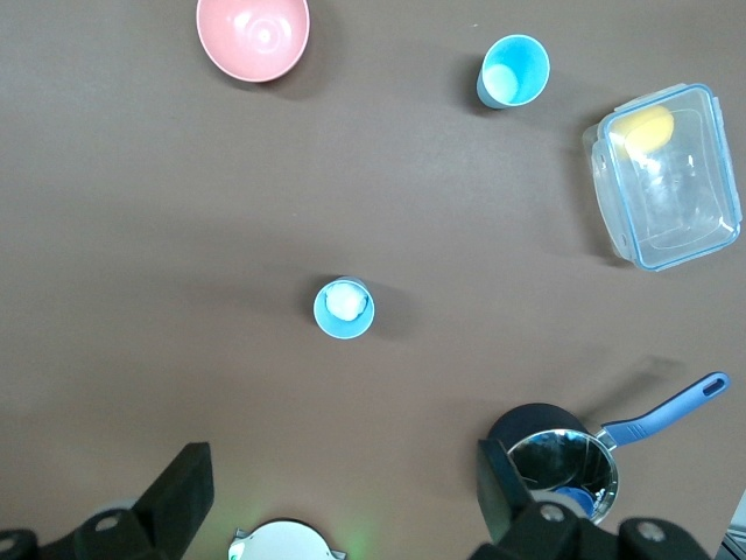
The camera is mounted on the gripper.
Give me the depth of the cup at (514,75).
The depth is 57.1 centimetres.
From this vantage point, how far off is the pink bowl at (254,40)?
57.2 centimetres or so.
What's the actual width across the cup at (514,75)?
That'd be about 8.8 centimetres.
